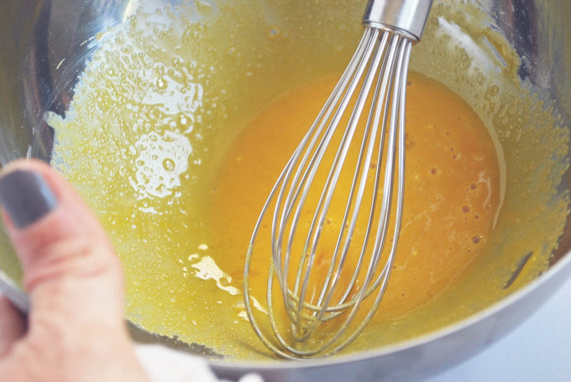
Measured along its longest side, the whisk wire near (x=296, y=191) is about 136 millimetres.
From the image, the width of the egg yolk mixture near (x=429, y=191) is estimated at 124 millimetres.
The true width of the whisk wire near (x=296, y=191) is 53 millimetres.
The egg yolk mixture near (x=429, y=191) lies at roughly 392 millimetres from the camera.
